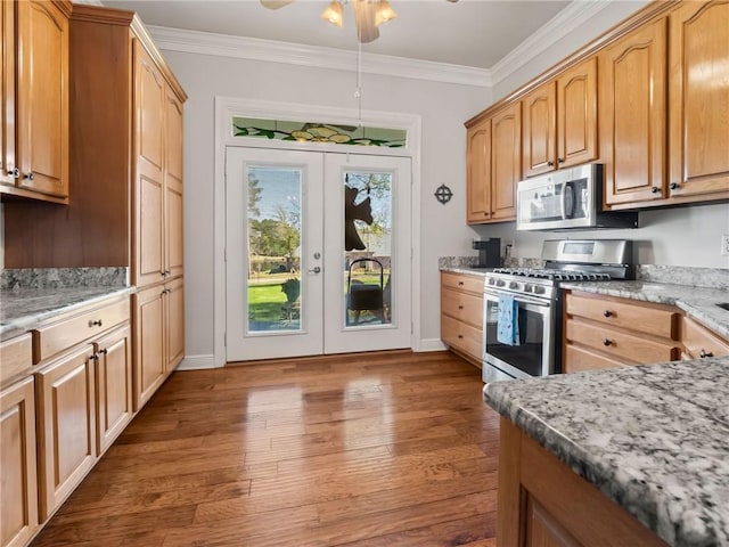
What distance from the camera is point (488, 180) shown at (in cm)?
372

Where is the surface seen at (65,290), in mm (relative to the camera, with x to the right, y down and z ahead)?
(-1583, 87, 2062)

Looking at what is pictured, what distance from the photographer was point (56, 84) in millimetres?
2053

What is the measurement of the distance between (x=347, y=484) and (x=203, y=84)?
11.1 feet

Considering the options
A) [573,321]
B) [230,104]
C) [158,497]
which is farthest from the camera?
[230,104]

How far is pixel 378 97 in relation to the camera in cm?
385

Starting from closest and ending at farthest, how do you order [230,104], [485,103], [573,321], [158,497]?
1. [158,497]
2. [573,321]
3. [230,104]
4. [485,103]

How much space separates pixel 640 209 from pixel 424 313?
2144mm

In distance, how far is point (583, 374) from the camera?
2.33ft

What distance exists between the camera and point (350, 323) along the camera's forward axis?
3.94m

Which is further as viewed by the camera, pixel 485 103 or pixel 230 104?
pixel 485 103

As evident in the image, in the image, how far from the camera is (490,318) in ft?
10.2

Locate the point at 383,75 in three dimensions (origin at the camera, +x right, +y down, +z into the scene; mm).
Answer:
(186, -1954, 3852)

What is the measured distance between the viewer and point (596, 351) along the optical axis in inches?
86.3

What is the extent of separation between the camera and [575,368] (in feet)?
7.68

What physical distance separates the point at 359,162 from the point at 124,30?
2128mm

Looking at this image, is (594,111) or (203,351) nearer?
(594,111)

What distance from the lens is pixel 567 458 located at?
0.46 metres

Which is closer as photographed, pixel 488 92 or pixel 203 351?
pixel 203 351

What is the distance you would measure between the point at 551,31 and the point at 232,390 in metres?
3.92

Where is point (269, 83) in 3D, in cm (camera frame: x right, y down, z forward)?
(-88, -175, 360)

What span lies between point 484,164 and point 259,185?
2.16 meters

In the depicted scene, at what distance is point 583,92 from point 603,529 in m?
2.88
